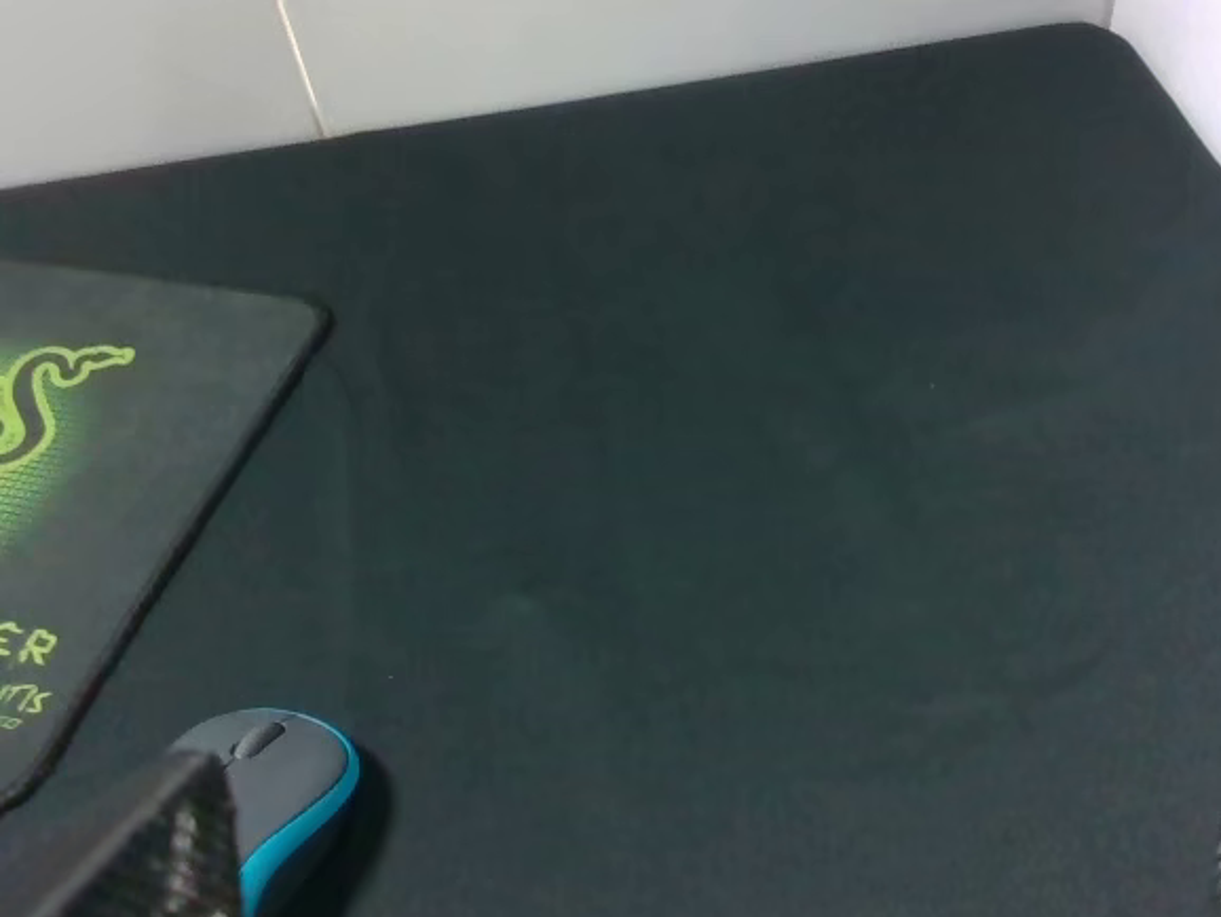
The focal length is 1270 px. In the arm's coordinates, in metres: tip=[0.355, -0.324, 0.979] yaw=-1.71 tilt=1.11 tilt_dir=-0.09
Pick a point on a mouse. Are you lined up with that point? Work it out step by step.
Mouse: at (292, 770)
Spot straight below the gripper: below the image
Gap right in the image ~ -0.139 m
Gap up in the image ~ 0.138 m
Image right, in the arm's axes = (cos(yaw), sin(yaw)) = (cos(-1.71), sin(-1.71)) = (-0.139, -0.990)
Image up, in the arm's axes = (-sin(yaw), cos(yaw)) = (0.990, -0.139)
Move = gap right * image right + gap up * image up = -0.139 * (-0.139, -0.990) + 0.138 * (0.990, -0.139) = (0.156, 0.118) m
Goal = tip + move = (0.355, -0.324) + (0.156, 0.118) = (0.511, -0.206) m
Length of the move = sqrt(0.156**2 + 0.118**2) = 0.196 m
Lined up (within 0.02 m)? 0.196 >= 0.02, so no
